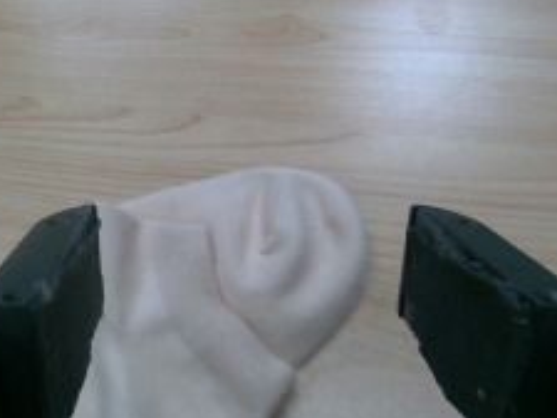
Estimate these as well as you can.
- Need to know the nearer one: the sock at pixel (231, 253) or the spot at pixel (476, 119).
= sock at pixel (231, 253)
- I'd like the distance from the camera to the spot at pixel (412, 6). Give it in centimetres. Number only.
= 27.3
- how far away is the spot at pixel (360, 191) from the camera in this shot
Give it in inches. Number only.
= 8.0
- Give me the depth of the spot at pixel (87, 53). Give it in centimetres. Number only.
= 25.9
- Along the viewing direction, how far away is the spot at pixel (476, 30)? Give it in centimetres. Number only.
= 25.9
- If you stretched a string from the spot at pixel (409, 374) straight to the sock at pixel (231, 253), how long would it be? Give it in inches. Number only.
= 2.7
